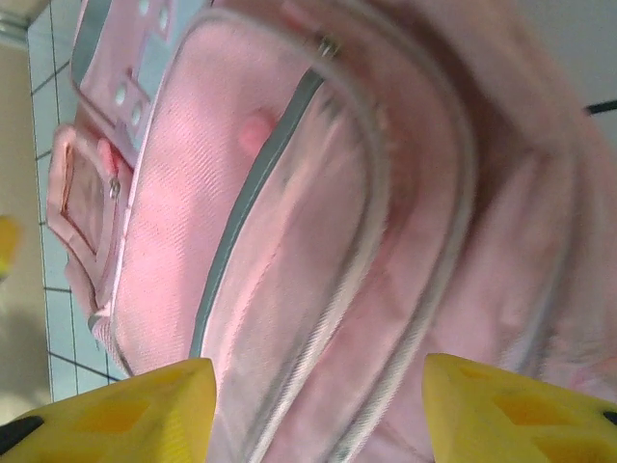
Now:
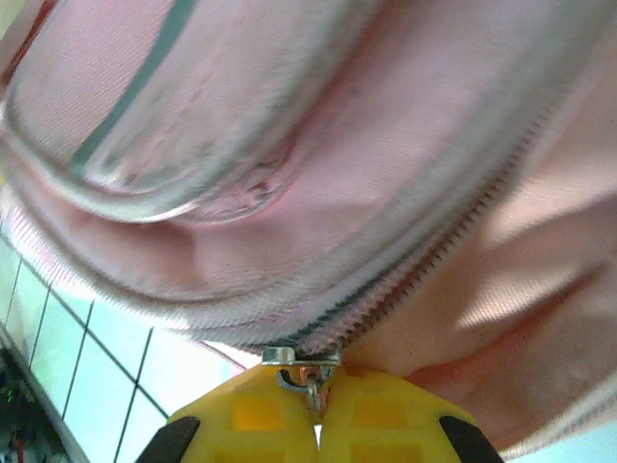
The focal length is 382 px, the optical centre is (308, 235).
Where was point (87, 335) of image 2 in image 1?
out of view
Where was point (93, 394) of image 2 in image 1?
out of view
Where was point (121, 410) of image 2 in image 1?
out of view
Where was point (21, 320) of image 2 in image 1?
out of view
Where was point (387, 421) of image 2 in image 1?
on the gripper
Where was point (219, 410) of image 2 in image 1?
on the gripper
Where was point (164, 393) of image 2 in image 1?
out of view
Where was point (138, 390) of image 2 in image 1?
out of view
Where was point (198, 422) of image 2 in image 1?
on the gripper
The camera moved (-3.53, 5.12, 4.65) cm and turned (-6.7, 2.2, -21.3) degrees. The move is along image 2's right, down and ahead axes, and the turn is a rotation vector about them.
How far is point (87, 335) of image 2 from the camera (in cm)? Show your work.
Match in image 1: out of view, so can't triangulate
Depth ≈ 36.5 cm
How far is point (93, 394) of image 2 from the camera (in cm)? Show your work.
Match in image 1: out of view, so can't triangulate
Depth ≈ 34.8 cm
